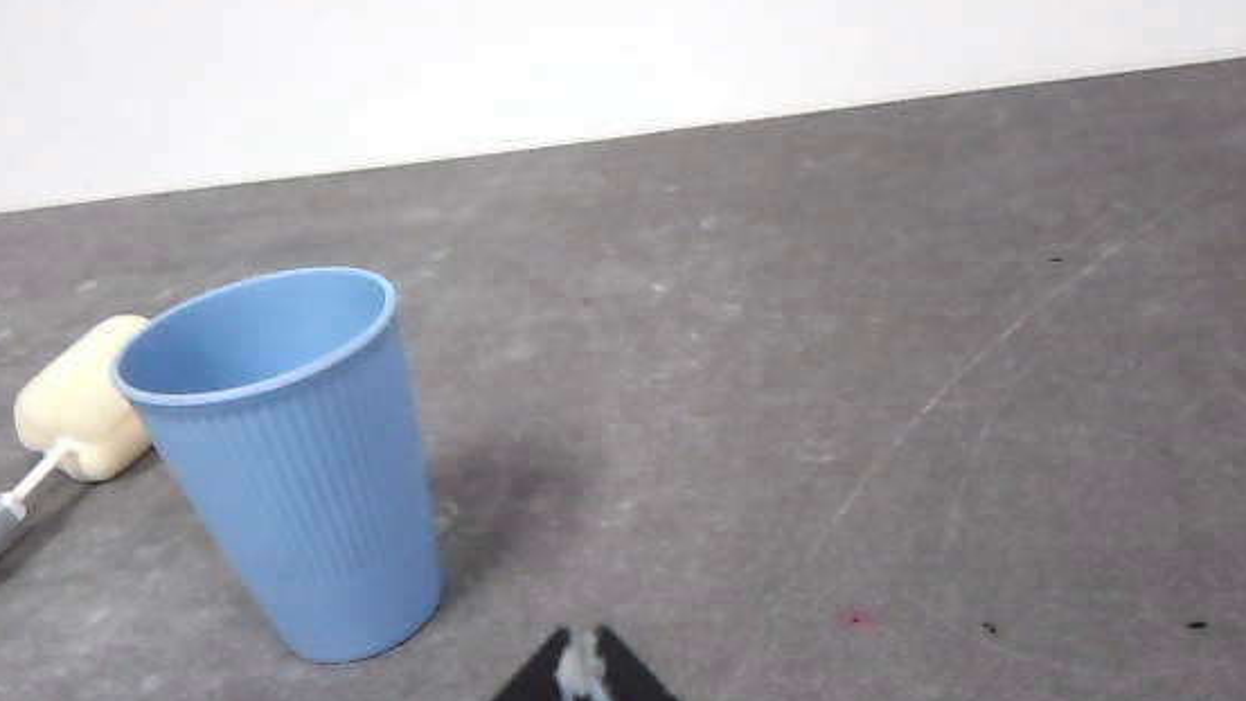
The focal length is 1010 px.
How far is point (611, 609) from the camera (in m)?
0.325
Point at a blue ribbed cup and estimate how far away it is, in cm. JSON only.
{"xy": [267, 386], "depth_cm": 26.0}
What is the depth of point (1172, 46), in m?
0.654
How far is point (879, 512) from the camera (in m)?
0.339
